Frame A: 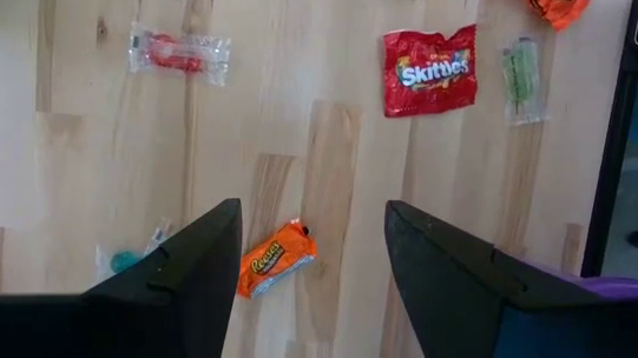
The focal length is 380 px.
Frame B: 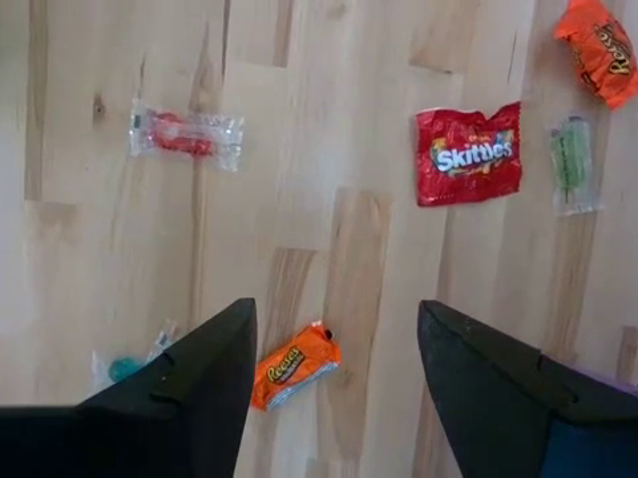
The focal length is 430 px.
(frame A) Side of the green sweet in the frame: right.
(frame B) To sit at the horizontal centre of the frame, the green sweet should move left.
